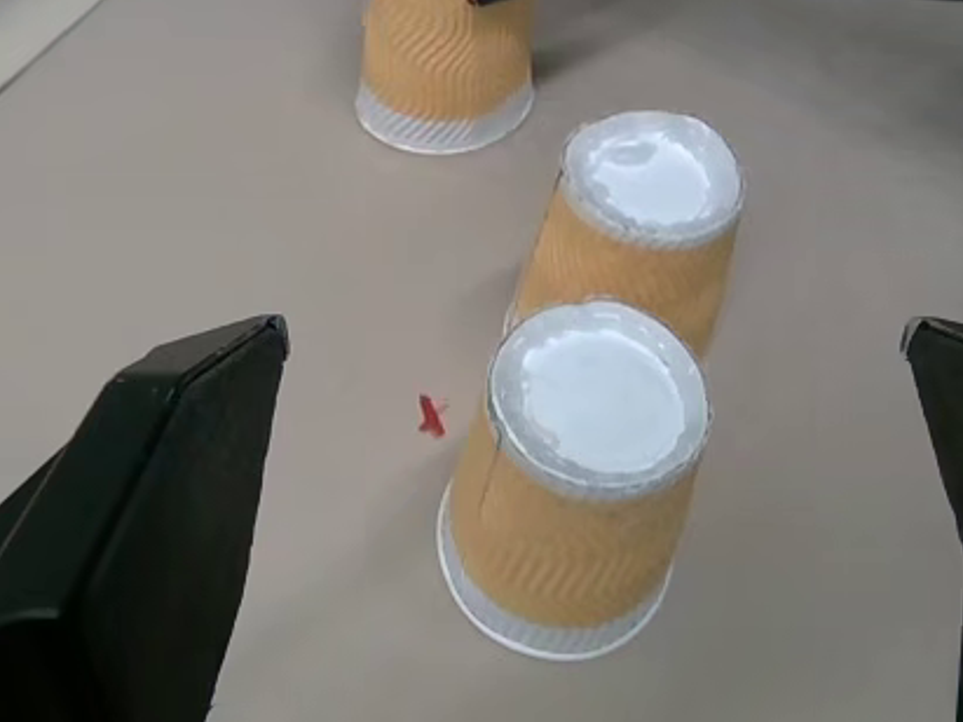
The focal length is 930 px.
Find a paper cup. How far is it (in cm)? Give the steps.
Location: (446, 83)
Endpoints: (369, 8), (530, 26)
Span in the image = sqrt((530 - 369)^2 + (26 - 8)^2) = 162 px
True span ≈ 6.1 cm
Depth = focal length * true span / span in the image = 930 * 6.1 / 162 = 35.0 cm
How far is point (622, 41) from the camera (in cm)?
41.6
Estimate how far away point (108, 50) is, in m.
0.385
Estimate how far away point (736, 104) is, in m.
0.398
